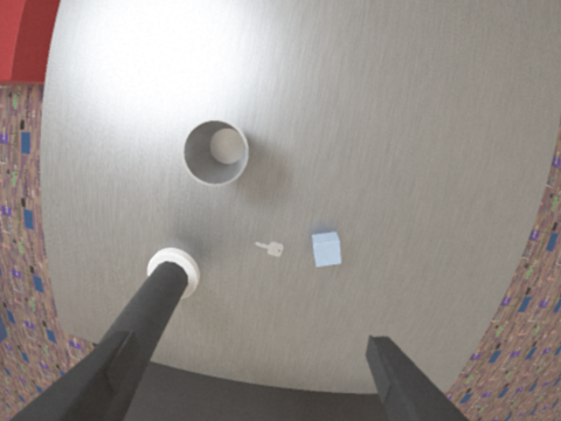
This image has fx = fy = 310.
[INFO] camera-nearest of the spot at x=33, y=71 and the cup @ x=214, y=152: cup @ x=214, y=152
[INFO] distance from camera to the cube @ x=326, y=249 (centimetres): 44.2
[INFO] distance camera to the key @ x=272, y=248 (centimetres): 48.0
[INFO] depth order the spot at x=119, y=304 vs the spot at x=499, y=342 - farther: spot at x=499, y=342
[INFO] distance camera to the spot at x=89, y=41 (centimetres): 38.4
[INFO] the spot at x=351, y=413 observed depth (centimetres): 71.7
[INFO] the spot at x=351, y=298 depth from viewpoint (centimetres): 51.0
